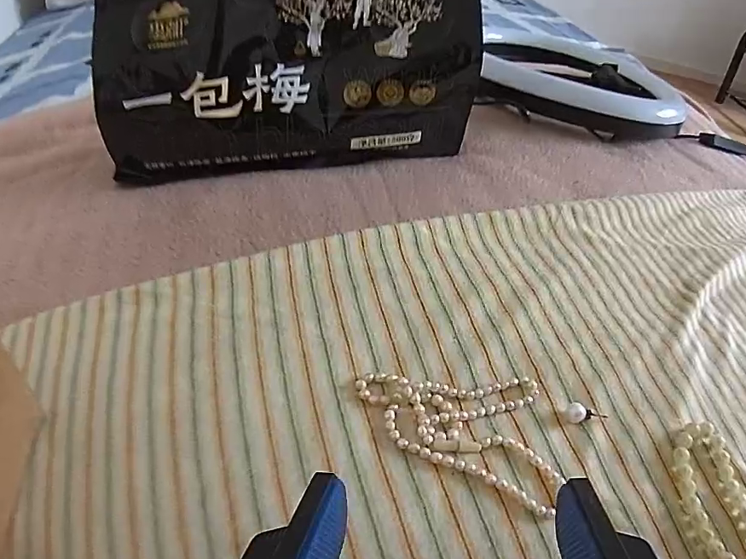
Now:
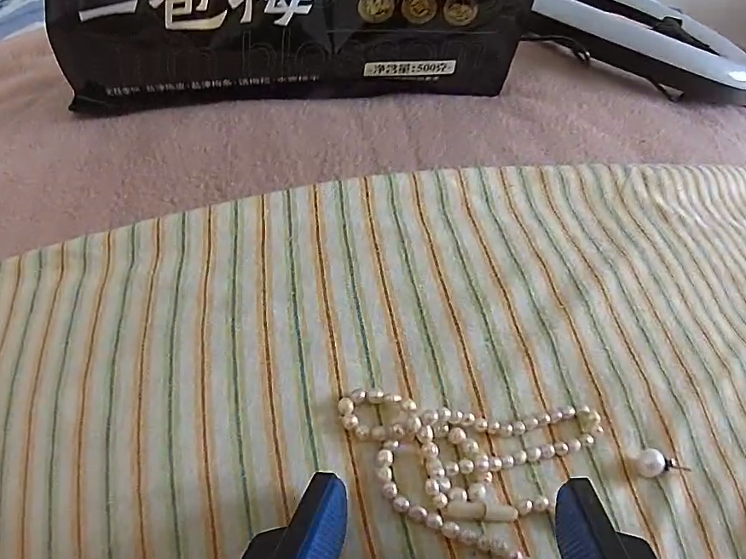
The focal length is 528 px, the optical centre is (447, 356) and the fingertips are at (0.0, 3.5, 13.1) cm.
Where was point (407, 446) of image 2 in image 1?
[404, 408]
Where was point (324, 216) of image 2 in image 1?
[333, 260]
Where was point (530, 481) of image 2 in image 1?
[489, 427]
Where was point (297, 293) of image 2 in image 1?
[320, 314]
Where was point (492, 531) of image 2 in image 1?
[464, 458]
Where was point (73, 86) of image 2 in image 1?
[115, 160]
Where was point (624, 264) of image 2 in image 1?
[555, 280]
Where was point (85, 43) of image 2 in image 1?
[128, 127]
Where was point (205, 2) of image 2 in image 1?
[225, 95]
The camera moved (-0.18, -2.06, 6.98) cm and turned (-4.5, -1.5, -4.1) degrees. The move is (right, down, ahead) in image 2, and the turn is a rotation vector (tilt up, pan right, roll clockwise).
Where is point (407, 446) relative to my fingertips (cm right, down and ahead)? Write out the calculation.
In image 1: (404, 408)
Lens distortion: small
With the camera's turn undone = (404, 408) rotated by (4.5, 1.5, 4.1) degrees = (416, 364)
Parallax in y = 364 - 446 = -82 px
Pixels from centre = 364 - 356 = 8 px
Depth = (focal length · move down - pixels from centre · move ahead) / parallax = (528 · (-2.06) - 8 · 6.98) / (-82) = (-1087.68 - 55.84) / (-82) = -1143.52 / (-82) = 13.9 cm
Right of the camera = (x - centre x) · depth / focal length = (407 - 447) · 13.9 / 528 = -1.1 cm
Down from the camera = (y - centre y) · depth / focal length = (446 - 356) · 13.9 / 528 = 2.4 cm
Offset = (right, down, depth) - fingertips = (-1.1, 2.4, 13.9) - (0.0, 3.5, 13.1) = (-1.1, -1.1, 0.8) cm
Between the fingers? maybe
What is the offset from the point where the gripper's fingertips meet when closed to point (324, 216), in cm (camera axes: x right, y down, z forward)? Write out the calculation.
In image 1: (333, 260)
Lens distortion: small
With the camera's turn undone = (333, 260) rotated by (4.5, 1.5, 4.1) degrees = (354, 210)
Parallax in x = 354 - 324 = 30 px
Pixels from centre = 354 - 447 = -93 px
Depth = (focal length · move right - pixels from centre · move ahead) / parallax = (528 · (-0.18) - (-93) · 6.98) / 30 = (-95.04 - (-649.14)) / 30 = 554.1 / 30 = 18.5 cm
Right of the camera ≈ -4.5 cm
Down from the camera ≈ -5.1 cm
Offset = (right, down, depth) - fingertips = (-4.5, -5.1, 18.5) - (0.0, 3.5, 13.1) = (-4.5, -8.6, 5.4) cm
Between the fingers? no
